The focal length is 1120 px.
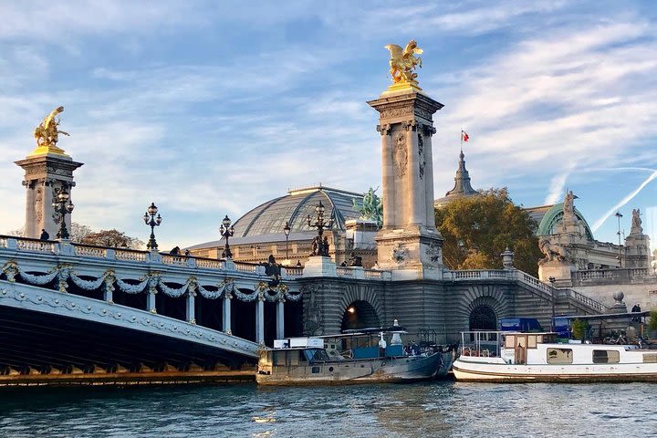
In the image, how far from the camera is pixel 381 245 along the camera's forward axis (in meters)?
77.6

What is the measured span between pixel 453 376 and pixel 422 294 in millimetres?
10900

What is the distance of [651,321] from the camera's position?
68.2 m

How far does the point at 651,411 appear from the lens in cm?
4241

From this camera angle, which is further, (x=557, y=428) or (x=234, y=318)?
(x=234, y=318)

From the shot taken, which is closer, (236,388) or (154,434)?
(154,434)

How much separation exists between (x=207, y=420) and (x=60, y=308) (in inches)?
518

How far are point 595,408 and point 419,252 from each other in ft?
104

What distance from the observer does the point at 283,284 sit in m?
69.4

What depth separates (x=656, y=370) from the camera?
55281mm

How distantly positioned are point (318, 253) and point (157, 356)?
41.8ft

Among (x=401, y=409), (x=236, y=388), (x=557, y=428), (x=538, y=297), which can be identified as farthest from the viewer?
(x=538, y=297)

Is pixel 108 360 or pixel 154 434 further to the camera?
pixel 108 360

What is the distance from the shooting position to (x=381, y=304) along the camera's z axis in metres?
75.4

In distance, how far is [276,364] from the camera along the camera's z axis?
61.4m

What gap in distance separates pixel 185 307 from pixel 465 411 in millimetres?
25416

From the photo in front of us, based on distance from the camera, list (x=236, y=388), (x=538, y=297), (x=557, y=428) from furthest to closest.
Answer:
(x=538, y=297)
(x=236, y=388)
(x=557, y=428)

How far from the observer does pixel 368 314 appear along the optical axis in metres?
75.6

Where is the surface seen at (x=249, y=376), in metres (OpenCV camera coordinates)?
(-4.70, 9.38, 66.62)

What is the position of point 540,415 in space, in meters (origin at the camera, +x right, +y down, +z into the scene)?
(8.10, 7.51, 42.69)

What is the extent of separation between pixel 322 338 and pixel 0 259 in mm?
18720

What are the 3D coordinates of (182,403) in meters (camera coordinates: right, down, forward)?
(-6.70, 8.50, 51.44)

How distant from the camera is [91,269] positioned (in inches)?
2260
